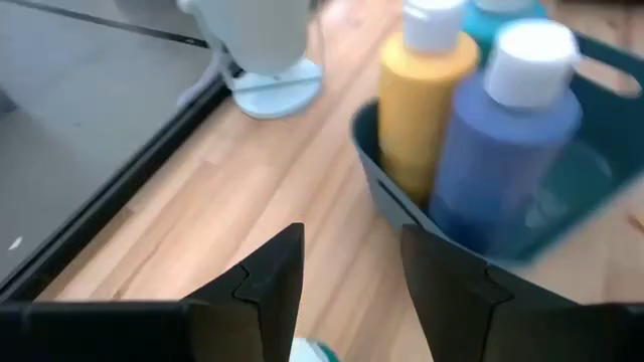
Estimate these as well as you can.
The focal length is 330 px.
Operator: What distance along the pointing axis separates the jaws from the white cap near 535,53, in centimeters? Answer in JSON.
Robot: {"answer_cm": 3}
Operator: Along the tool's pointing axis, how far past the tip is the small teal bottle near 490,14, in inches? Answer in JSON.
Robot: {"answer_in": 3}
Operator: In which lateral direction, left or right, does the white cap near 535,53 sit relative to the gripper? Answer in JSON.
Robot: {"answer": "right"}
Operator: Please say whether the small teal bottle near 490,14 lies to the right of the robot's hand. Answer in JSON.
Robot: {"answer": true}
